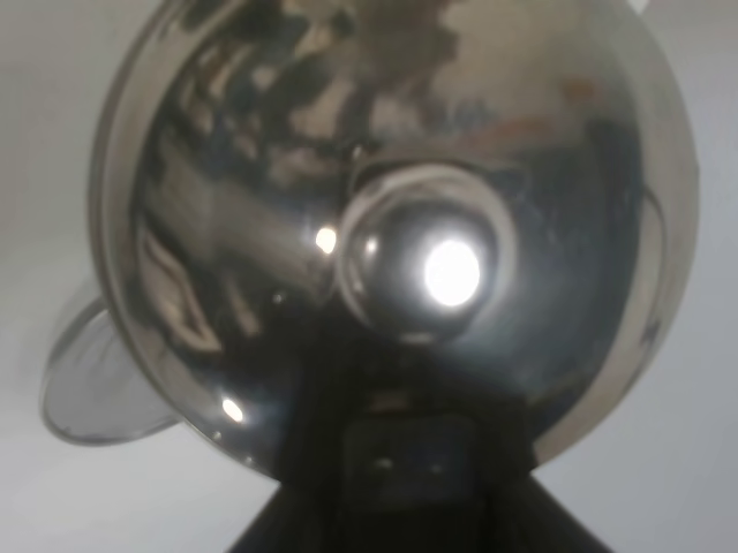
Point x=701, y=317 is how far from the camera? Measure in metres. Answer: About 0.379 meters
How far is point x=611, y=460 located from point x=679, y=22? Measure in metres. Answer: About 0.247 meters
I need the actual distance from point x=701, y=317 to point x=28, y=63, not the on-screen one. Measure in metres. Answer: About 0.338 meters
what depth is point x=84, y=31 at
Measure in metres. Answer: About 0.191 meters
Does point x=45, y=282 fall at a range of less than 0.4 meters from the camera? Answer: Yes
Hey, which is nearer the camera, point x=679, y=22 or point x=28, y=63? Answer: Point x=28, y=63
Who is nearer to the camera, point x=611, y=460 or point x=10, y=174? Answer: Point x=10, y=174
